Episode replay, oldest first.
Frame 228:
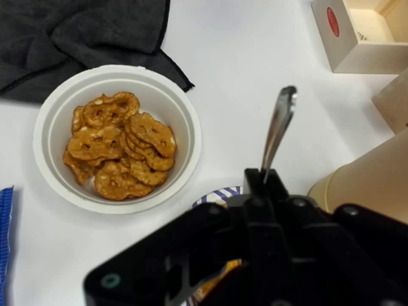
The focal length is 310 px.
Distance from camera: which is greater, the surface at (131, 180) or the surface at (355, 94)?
The surface at (355, 94).
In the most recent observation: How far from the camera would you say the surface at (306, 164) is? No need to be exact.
39 cm.
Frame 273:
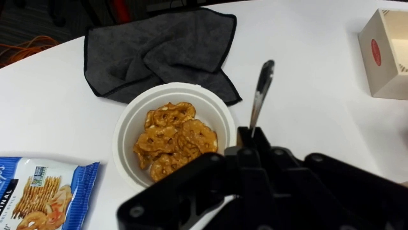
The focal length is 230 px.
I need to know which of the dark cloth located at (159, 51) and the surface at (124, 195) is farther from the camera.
The dark cloth located at (159, 51).
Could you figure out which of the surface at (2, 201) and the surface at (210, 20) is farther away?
The surface at (210, 20).
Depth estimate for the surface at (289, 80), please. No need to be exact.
39 cm.
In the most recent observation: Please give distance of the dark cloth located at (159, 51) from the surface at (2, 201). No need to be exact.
29 cm.
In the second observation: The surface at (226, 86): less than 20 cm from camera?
No.
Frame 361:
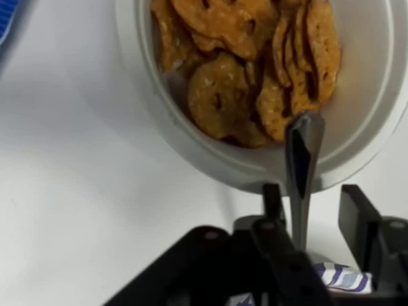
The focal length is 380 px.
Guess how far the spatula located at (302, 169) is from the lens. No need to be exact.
16 cm.
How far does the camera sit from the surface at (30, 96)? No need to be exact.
19 cm.
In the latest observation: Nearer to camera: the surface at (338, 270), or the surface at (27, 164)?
The surface at (27, 164).
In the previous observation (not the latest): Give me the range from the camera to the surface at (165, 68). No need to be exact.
37 cm.
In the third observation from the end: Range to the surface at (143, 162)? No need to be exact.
32 cm.
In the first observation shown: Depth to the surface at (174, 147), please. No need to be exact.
34 cm.
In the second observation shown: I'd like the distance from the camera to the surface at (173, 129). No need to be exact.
33 cm.
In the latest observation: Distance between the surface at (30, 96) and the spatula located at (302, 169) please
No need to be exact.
14 cm.
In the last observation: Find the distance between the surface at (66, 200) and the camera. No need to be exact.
20 cm.
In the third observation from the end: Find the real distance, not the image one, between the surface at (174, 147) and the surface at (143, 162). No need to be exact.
4 cm.
